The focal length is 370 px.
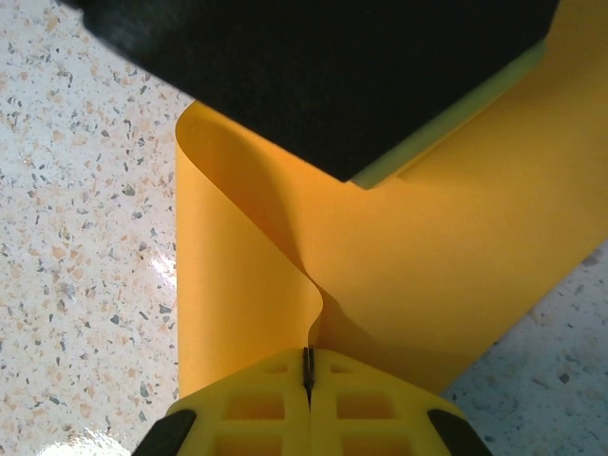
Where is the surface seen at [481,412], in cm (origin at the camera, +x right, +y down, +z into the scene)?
(4.2, 4.3, 8.8)

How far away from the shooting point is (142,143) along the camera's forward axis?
11.3 cm

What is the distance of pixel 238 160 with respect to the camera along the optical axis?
0.103m

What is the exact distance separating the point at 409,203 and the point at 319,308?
3.5 centimetres

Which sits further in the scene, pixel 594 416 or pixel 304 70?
pixel 594 416

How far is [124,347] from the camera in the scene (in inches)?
4.44

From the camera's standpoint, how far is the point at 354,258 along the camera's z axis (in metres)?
0.094

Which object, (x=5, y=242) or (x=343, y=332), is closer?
(x=343, y=332)

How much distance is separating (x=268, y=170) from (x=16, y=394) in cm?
11.4

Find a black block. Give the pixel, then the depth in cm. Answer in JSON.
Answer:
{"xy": [313, 77], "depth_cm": 4.1}

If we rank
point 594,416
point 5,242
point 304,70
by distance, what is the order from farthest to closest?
1. point 5,242
2. point 594,416
3. point 304,70

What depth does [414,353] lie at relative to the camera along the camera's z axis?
0.296ft

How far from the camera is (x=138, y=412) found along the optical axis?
0.111 metres

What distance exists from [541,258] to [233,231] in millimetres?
75

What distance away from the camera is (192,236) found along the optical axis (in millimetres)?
102

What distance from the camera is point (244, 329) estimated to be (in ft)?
0.322

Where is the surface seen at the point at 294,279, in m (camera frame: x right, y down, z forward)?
(-0.003, 0.013, 0.098)

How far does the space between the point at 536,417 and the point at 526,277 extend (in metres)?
0.032
